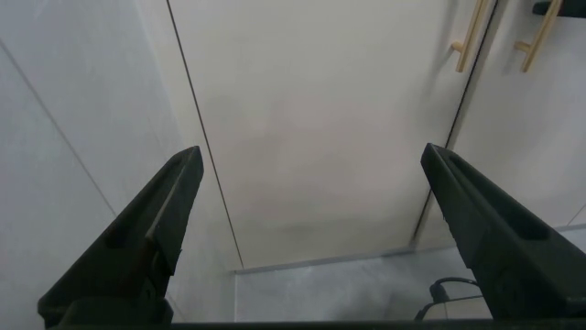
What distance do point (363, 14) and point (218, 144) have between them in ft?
0.89

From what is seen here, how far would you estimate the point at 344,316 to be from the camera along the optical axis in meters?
0.67

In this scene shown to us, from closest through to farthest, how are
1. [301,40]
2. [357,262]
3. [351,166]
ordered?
[301,40], [351,166], [357,262]

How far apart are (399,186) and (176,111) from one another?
426 millimetres

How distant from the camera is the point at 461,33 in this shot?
39.3cm

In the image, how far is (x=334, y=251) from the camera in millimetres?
714

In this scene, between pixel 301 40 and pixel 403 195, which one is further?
pixel 403 195

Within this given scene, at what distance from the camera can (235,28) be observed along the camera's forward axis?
0.36 m

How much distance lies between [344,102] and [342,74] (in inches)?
1.67

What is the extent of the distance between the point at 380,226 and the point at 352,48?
0.42 m

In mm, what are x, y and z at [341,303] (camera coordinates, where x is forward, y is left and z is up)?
(670, -108, -304)

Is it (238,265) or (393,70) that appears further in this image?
(238,265)

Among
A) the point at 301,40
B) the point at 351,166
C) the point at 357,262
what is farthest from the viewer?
the point at 357,262

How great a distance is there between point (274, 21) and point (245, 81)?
83 mm

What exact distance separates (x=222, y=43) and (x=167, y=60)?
0.07 m

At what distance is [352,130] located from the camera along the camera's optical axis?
1.549 feet

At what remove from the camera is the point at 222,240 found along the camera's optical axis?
2.007 feet

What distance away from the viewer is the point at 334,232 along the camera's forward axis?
655 millimetres

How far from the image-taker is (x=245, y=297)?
675 mm

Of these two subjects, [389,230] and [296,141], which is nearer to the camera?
[296,141]

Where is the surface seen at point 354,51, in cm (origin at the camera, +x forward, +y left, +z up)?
(39.2, -8.1, 15.4)

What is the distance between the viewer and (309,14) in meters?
0.35

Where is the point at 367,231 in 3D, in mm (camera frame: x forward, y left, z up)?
(679, -170, -142)
